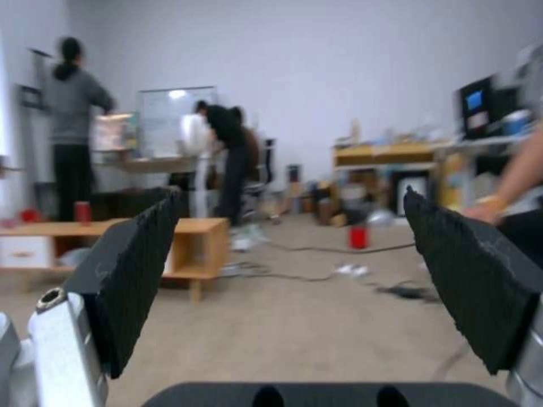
From this vantage point, how far off is point <461, 345>? Tell me briefly.
Roughly 1.31 meters from the viewpoint.

How far is point <461, 345> to point <337, 145>? Tell me briefly.
Looks like 2.60 meters.

How far away does point <440, 368> sit from the point where this was shot? Tell me briefly.
1.18 meters.

From the viewpoint of this shot, is point <363, 272> under 3.9 meters away? Write 1 for yes and 0 for no.
1

Measure point <447, 191> to point <181, 25>, straight line. Tell me briefly.
Roughly 4.49 meters.

Kindly provide the distance between point <475, 134> and point <363, 272>. Tell me briefly.
Just about 1.00 meters.

